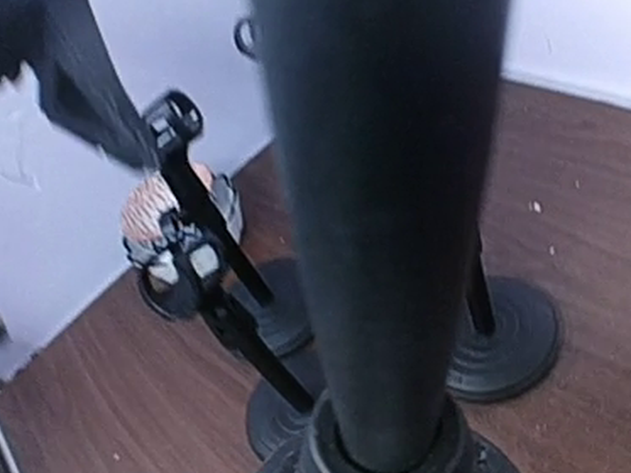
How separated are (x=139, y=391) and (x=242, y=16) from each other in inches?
18.56

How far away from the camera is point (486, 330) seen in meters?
0.415

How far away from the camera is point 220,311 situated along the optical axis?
332 millimetres

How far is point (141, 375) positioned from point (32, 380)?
0.515 ft

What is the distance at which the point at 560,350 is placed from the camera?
40.4cm

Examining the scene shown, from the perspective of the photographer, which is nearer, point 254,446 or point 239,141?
point 254,446

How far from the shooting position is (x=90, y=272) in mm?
694

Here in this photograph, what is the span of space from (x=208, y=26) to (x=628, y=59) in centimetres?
50.2

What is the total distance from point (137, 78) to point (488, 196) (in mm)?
419

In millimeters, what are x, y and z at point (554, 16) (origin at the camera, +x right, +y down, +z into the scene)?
(270, -249, 578)

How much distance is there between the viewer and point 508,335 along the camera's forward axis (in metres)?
0.414

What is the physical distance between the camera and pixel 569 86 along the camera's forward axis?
23.84 inches

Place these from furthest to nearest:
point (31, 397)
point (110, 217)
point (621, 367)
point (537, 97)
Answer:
1. point (110, 217)
2. point (537, 97)
3. point (31, 397)
4. point (621, 367)

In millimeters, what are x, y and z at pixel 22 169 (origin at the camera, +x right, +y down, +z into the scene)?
(-332, -67, 590)

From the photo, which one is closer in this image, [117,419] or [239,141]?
[117,419]

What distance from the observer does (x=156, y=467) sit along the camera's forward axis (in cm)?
46.3

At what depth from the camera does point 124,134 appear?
0.672ft

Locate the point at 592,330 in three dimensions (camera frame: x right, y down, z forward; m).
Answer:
(0.211, 0.077, 0.404)

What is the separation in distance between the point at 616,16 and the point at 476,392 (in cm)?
41.6

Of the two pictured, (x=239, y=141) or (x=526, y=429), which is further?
(x=239, y=141)

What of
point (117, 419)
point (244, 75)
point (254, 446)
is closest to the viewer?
point (254, 446)

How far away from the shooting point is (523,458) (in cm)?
36.2

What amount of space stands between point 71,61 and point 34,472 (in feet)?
1.538
